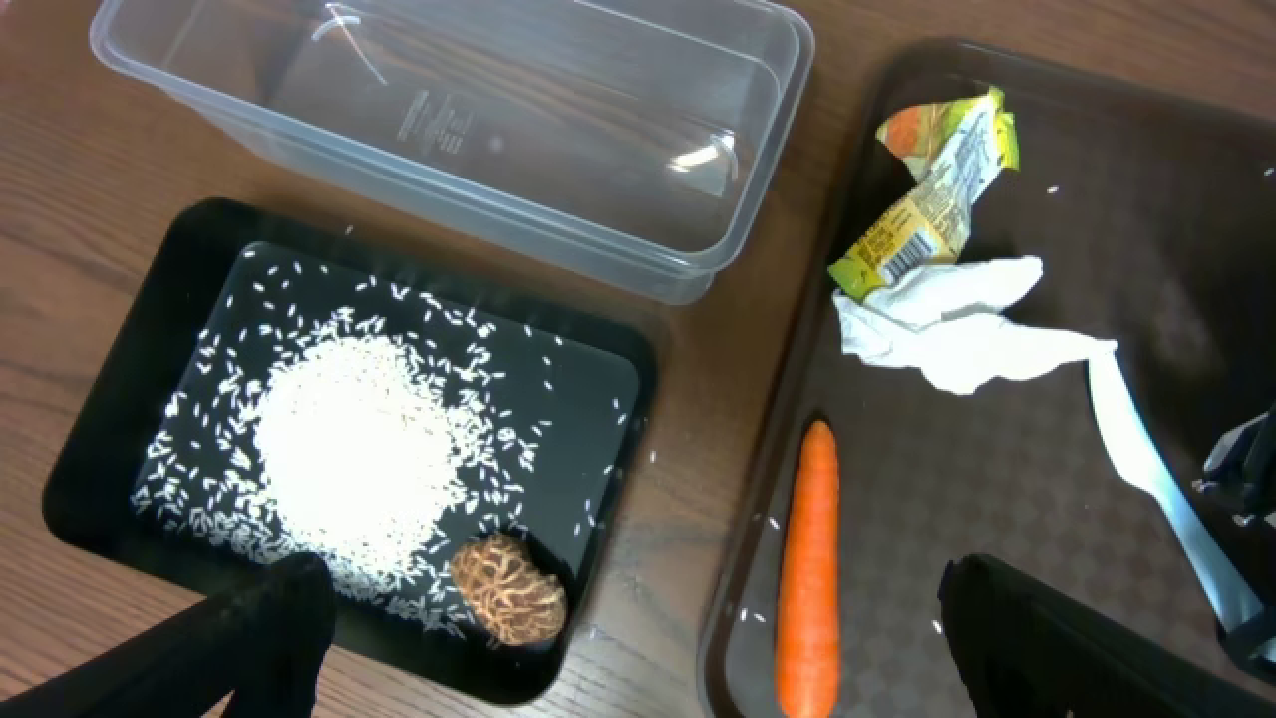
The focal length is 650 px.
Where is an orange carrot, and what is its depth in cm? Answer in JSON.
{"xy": [808, 641], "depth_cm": 30.2}
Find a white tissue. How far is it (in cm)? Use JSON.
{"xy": [928, 326], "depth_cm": 32.7}
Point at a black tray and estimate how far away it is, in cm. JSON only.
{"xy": [224, 230], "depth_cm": 36.7}
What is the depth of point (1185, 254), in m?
0.361
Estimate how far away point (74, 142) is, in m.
0.399
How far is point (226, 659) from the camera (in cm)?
7.2
